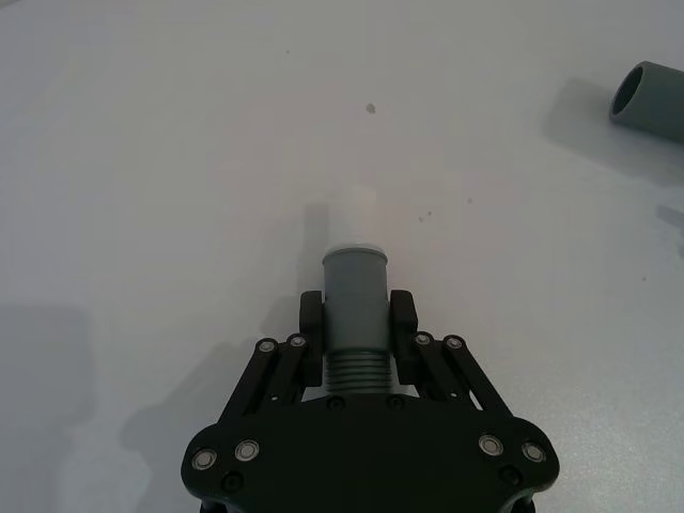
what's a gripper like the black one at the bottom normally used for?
It's used to grasp and hold objects so a robot can move them.

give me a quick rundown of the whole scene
A black two-finger gripper is over a plain pale surface, with a grey cylinder that has a whitish tip between its fingers. A hollow grey tube-like piece lies at the upper right, partly out of frame. The surface has a few small dark specks and some soft shadows.

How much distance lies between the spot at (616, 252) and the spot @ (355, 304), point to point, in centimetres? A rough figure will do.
They're about 13 cm apart.

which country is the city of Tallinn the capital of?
Estonia

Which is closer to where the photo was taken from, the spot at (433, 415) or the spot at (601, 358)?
The closer one is the spot at (433, 415).

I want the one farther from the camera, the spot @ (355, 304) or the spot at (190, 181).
The farther one is the spot at (190, 181).

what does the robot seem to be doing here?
It seems to be picking up or holding a marker-like object with its gripper.

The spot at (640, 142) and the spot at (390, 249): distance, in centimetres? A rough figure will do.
Straight line: 15 cm.

